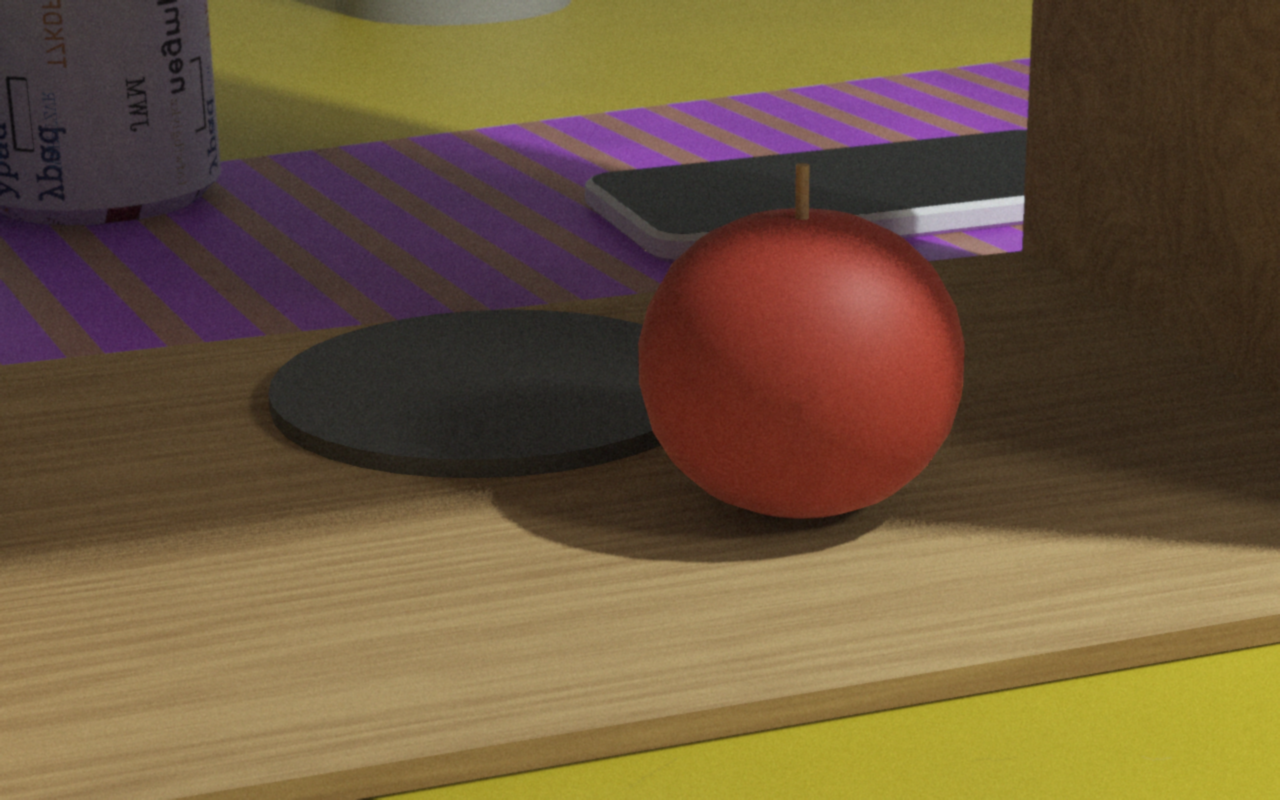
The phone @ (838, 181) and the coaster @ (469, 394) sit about 20.1 cm from each other.
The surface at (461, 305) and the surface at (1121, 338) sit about 16.5 cm from each other.
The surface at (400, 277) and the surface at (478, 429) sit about 14.2 cm from each other.
